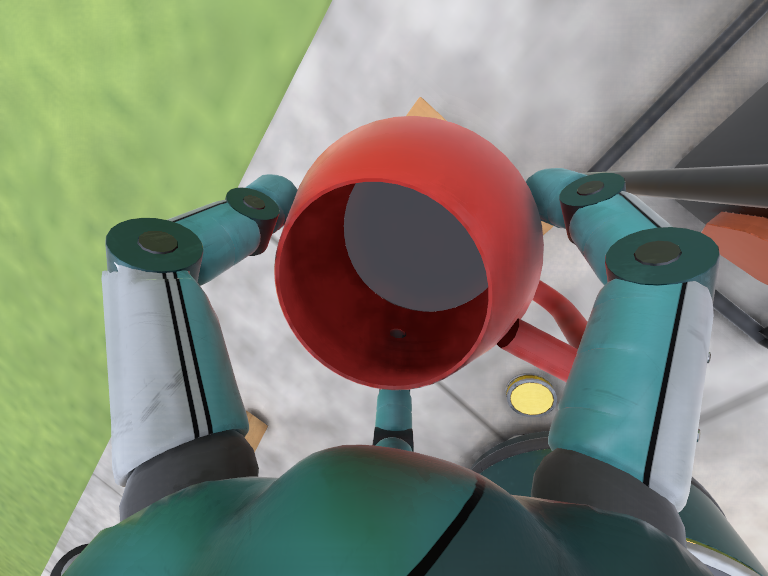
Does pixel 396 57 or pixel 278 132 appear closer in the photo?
pixel 396 57

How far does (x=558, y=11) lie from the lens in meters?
0.442

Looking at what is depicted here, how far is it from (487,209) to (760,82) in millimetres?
660

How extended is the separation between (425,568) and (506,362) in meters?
0.705

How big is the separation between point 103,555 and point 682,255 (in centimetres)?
10.7

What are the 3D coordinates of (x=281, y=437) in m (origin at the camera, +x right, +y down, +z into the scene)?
(-0.323, 0.471, 0.929)

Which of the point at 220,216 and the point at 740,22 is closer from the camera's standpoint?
the point at 220,216

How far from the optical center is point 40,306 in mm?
1006

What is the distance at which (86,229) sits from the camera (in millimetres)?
832

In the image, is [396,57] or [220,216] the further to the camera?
[396,57]

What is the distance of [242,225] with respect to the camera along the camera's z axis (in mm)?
89

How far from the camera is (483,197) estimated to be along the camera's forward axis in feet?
0.277

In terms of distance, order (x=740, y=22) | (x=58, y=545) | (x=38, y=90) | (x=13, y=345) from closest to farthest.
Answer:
(x=740, y=22)
(x=38, y=90)
(x=13, y=345)
(x=58, y=545)

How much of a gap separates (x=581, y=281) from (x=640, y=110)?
28.4 cm

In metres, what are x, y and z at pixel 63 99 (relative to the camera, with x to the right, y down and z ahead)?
(-0.767, -0.451, 0.706)

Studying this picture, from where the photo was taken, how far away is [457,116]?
0.519 m

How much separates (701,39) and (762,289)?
410 millimetres

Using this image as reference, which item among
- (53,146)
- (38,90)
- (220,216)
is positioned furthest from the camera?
(53,146)

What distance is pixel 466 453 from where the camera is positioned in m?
0.771

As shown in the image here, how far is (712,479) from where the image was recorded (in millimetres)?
633

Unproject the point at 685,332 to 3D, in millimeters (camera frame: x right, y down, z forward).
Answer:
(53, 8, 52)

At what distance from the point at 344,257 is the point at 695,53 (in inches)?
24.06

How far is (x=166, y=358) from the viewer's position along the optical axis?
0.054m
